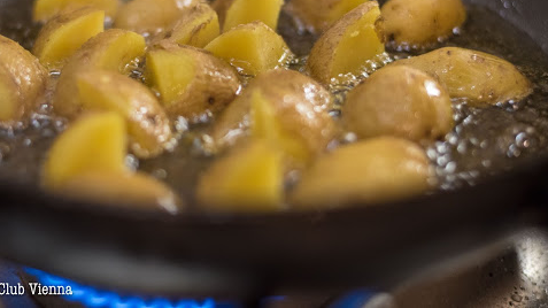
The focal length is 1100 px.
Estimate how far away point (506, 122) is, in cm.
43.1
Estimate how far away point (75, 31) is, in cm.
46.6
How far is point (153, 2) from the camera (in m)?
0.497
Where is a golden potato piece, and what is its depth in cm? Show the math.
Position in the image: (364, 175)
Edge pixels: (291, 192), (426, 161)
Span in pixels = sqrt((426 - 291)**2 + (192 - 161)**2) = 139 px
Actual span ~ 4.6 cm
Depth = focal length * actual span / span in pixels = 1100 * 4.6 / 139 = 36.4 cm
